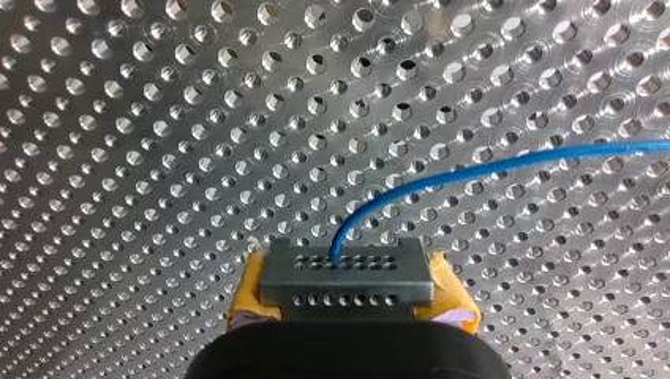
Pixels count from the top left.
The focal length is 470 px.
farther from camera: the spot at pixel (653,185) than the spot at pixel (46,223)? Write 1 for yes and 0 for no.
0

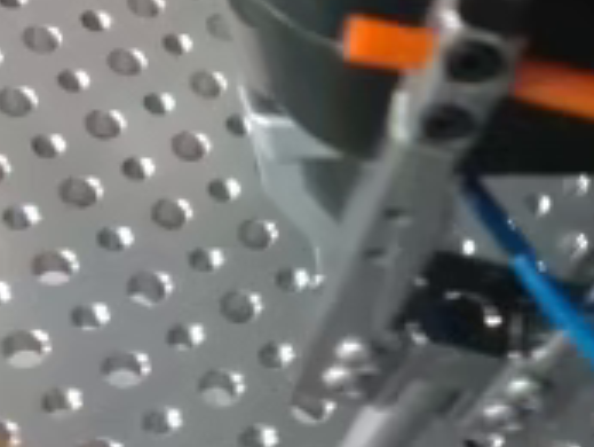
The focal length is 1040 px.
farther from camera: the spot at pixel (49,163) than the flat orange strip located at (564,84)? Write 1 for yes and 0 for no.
1

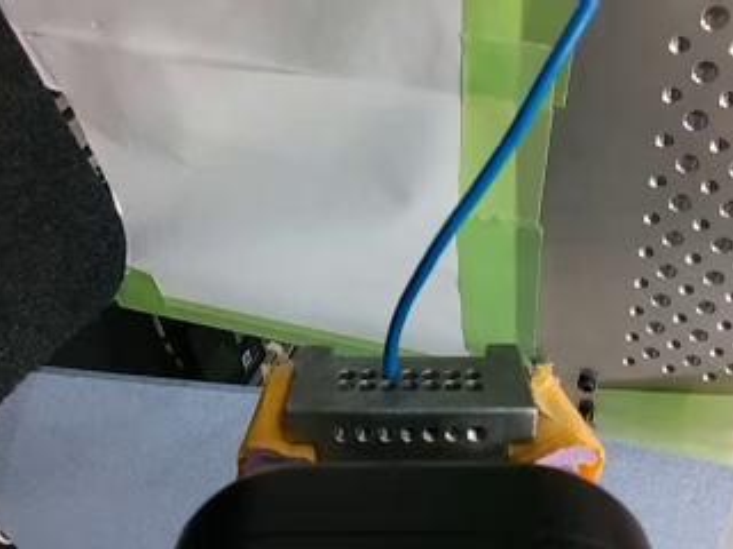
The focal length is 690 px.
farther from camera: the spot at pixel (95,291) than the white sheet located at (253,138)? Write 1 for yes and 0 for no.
1

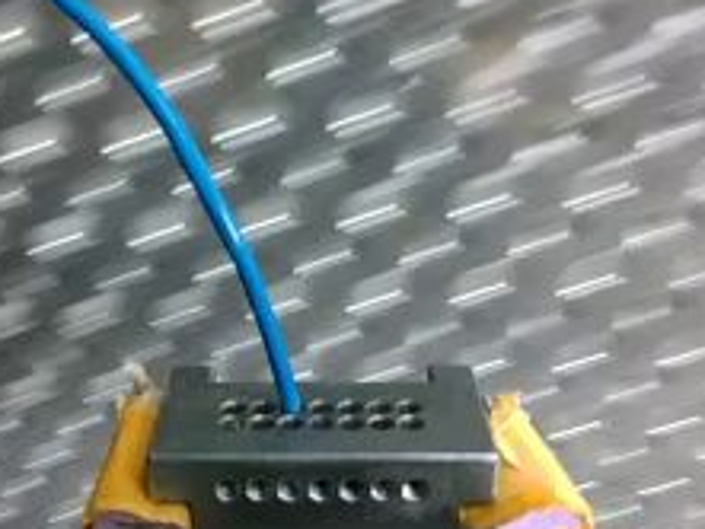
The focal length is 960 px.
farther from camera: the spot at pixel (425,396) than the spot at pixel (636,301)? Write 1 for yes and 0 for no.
0

